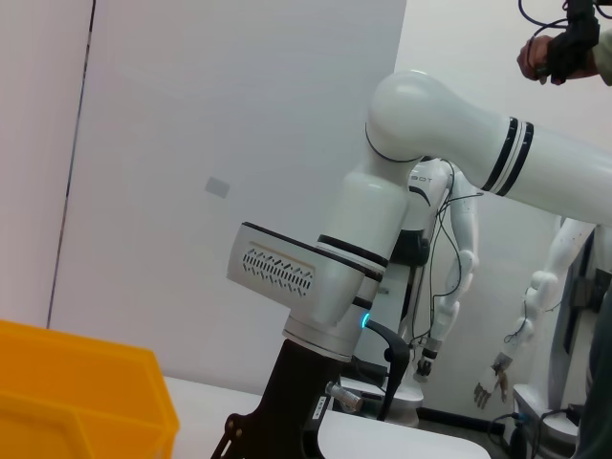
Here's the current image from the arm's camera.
**How far from the camera would you say the spot at (554, 275) is (cm)? Format: JSON**
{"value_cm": 232.4}

**Which is nearer in depth, the spot at (486, 249) or the spot at (13, 388)? Format: JSON**
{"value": "spot at (13, 388)"}

**Now find how far the spot at (210, 333) is from the spot at (34, 229). (in cm) Format: JSON**
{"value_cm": 25.6}

**Tell me how far into the scene the spot at (466, 427) sits, measured from the camera. (in cm) Format: JSON**
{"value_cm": 280.4}

**What's the depth to the spot at (217, 176) (cm)? Format: JSON**
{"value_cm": 76.6}

**How far from the camera would you say the spot at (210, 333) is (cm)? Format: JSON**
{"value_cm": 78.1}

**How distant is the spot at (217, 176) from the spot at (554, 275) (cm)? Format: JSON**
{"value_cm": 193.1}

